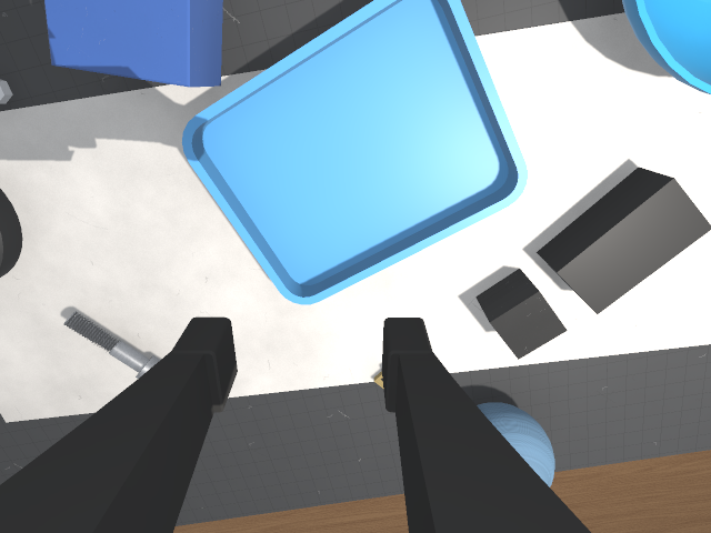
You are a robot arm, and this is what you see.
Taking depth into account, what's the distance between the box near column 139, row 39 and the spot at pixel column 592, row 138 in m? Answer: They're about 0.249 meters apart.
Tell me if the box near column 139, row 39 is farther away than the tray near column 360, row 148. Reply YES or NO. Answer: NO
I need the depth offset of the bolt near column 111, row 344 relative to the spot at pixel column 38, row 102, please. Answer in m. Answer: By about 0.050 meters.
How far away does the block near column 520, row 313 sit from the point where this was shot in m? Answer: That's 0.268 meters.
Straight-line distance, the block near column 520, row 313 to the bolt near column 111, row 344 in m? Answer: Approximately 0.276 meters.
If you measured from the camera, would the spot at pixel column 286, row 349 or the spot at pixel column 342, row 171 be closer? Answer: The spot at pixel column 342, row 171 is closest.
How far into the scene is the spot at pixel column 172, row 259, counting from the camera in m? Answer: Roughly 0.293 meters.
